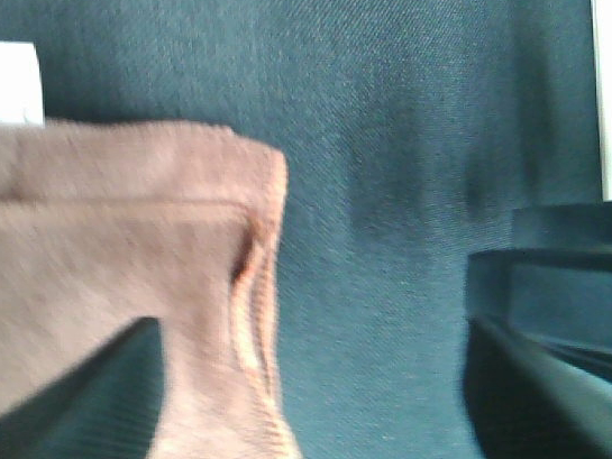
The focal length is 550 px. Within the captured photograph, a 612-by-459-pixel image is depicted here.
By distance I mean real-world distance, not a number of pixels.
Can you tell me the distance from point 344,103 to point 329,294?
0.257 ft

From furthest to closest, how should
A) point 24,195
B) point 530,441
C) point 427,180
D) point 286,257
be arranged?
point 427,180 > point 286,257 > point 24,195 > point 530,441

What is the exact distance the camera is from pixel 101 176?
0.17 meters

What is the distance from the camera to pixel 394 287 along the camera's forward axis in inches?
9.65

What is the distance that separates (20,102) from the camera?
157 millimetres

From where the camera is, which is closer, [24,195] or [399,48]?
[24,195]

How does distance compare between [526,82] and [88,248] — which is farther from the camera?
[526,82]

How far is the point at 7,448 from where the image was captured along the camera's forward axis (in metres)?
0.07

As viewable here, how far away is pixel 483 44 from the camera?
276 mm

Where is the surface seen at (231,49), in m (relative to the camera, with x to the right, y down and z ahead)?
(-0.026, -0.064, 0.195)

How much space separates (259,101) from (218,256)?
59mm

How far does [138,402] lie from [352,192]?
14.2 centimetres

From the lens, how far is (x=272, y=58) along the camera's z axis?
0.20m

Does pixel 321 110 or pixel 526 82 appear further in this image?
pixel 526 82

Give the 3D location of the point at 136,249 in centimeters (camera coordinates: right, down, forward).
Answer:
(-5.3, 0.6, 17.5)

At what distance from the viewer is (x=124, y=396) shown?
0.10 meters

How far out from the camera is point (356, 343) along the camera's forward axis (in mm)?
233

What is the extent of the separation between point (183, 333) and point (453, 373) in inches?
5.66

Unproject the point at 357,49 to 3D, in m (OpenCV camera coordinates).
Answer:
(0.022, -0.075, 0.229)

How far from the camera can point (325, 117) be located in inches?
8.68

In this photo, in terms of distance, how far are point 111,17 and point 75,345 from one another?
0.10 m

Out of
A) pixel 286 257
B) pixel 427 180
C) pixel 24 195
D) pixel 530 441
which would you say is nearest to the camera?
pixel 530 441

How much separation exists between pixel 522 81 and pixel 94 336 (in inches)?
9.75
